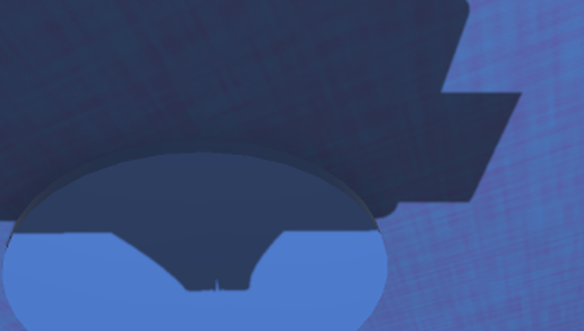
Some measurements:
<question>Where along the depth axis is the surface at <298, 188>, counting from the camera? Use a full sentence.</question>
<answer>The surface at <298, 188> sits 122 millimetres from the camera.</answer>
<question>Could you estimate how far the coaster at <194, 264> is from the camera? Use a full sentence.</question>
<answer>Looking through the camera, the coaster at <194, 264> is about 134 millimetres away.</answer>
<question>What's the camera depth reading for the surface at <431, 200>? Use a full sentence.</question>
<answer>From the viewpoint of this photo, the surface at <431, 200> is 136 millimetres away.</answer>
